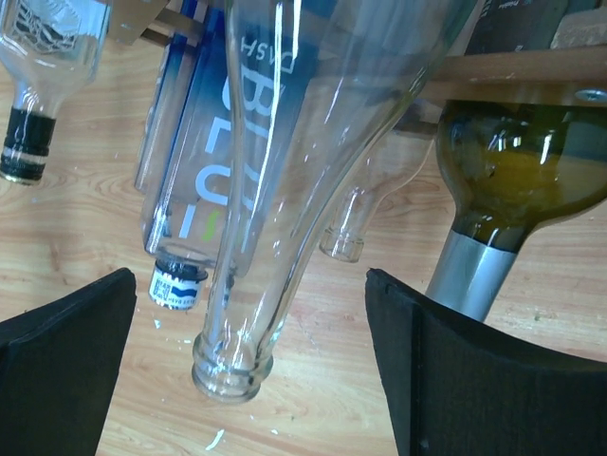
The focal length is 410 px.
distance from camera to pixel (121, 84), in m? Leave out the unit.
0.429
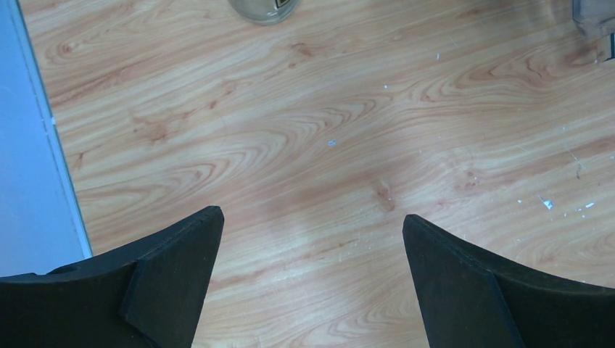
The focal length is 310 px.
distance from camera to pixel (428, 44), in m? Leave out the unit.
0.332
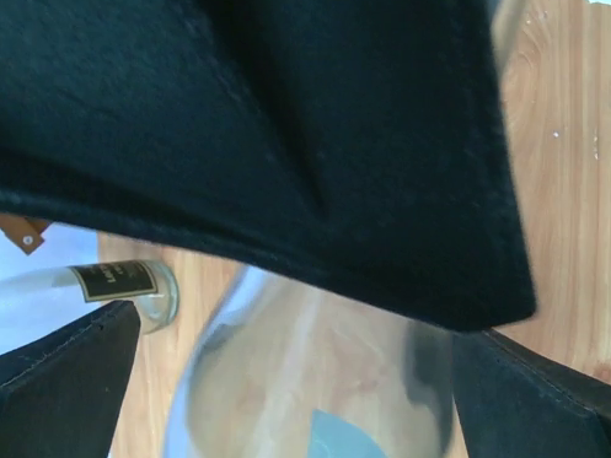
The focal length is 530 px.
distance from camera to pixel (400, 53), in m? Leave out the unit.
0.055
